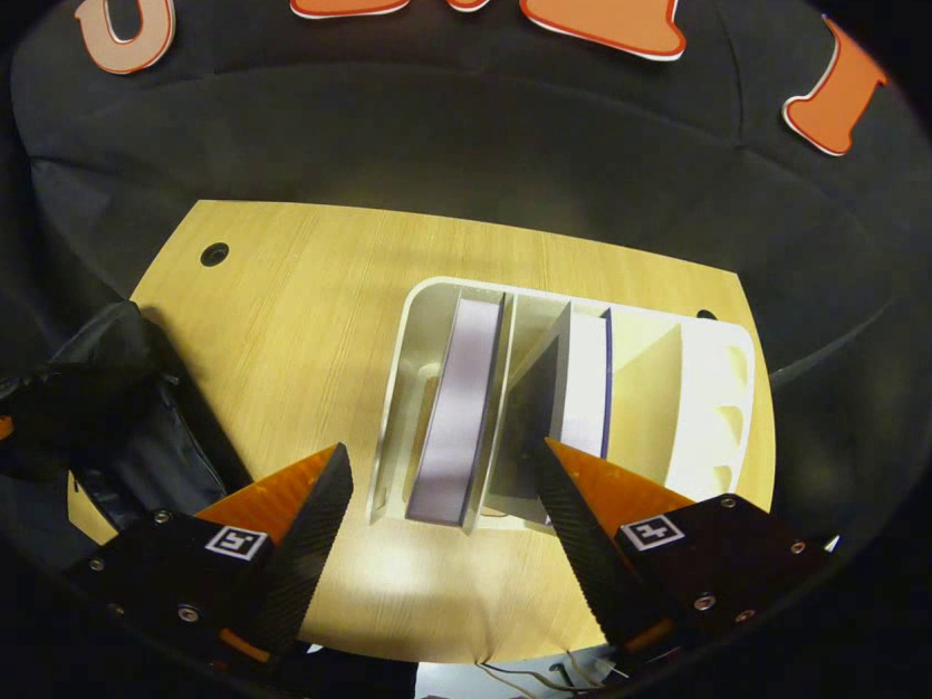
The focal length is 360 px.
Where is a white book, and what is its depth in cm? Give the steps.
Location: (464, 384)
Edge pixels: (433, 404), (486, 417)
Size in the image = sqrt((486 - 433)**2 + (417 - 404)**2) = 55 px
Actual size ~ 2.9 cm
Distance = focal length * actual size / size in the image = 360 * 2.9 / 55 = 19.0 cm
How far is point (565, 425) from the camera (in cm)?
17.7
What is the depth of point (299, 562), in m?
0.07
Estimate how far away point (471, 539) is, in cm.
32.2
